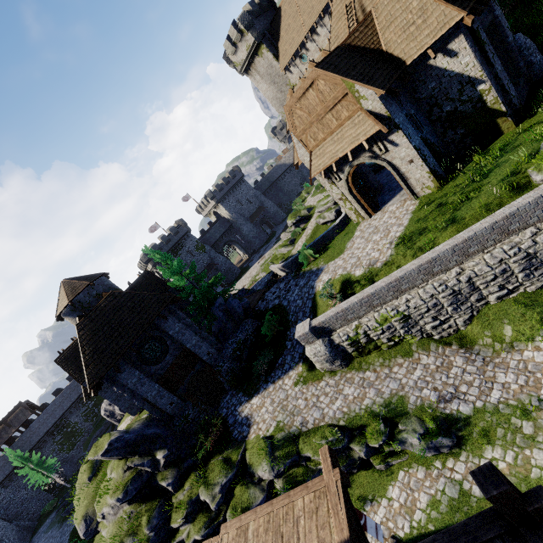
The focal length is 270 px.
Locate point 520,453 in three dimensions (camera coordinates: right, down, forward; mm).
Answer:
(8033, 5870, 8758)

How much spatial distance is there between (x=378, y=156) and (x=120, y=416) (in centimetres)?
3868

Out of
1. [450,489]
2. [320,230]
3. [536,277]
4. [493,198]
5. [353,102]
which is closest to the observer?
[450,489]

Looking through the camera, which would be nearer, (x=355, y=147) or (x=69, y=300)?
(x=355, y=147)

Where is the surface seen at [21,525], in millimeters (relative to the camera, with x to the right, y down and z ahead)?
(-35892, 36502, 39000)

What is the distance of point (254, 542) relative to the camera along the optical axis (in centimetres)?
656

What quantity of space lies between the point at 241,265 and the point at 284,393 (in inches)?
2088

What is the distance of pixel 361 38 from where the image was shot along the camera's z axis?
14.7 m

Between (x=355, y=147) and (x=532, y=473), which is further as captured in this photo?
(x=355, y=147)

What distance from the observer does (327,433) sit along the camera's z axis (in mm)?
12344

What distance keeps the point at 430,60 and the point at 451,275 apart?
10.8 m

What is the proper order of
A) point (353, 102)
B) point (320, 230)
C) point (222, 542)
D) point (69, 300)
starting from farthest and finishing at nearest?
1. point (320, 230)
2. point (69, 300)
3. point (353, 102)
4. point (222, 542)

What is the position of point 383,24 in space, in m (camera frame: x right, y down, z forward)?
(5.79, -12.84, 14.09)

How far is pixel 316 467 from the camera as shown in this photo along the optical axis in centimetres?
1215

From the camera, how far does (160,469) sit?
15766mm

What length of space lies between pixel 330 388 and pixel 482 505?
6918 mm

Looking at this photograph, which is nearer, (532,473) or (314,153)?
(532,473)

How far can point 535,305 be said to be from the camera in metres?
10.8

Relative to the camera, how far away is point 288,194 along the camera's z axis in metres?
72.2

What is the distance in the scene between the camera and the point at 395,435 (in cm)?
1111

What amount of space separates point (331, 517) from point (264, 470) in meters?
8.88

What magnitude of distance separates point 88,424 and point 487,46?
66452 mm

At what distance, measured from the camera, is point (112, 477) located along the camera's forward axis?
17.1 m
